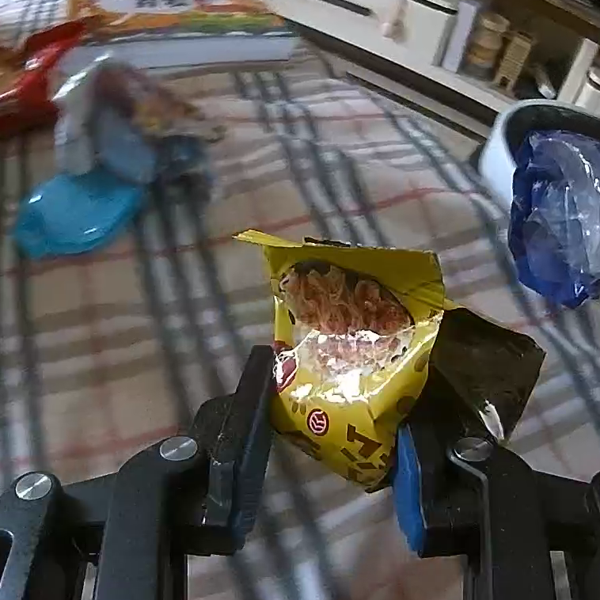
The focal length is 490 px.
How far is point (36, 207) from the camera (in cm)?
17.9
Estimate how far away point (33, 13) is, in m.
0.34
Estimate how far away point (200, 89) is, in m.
0.28
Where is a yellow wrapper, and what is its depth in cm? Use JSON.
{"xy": [356, 313], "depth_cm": 9.4}
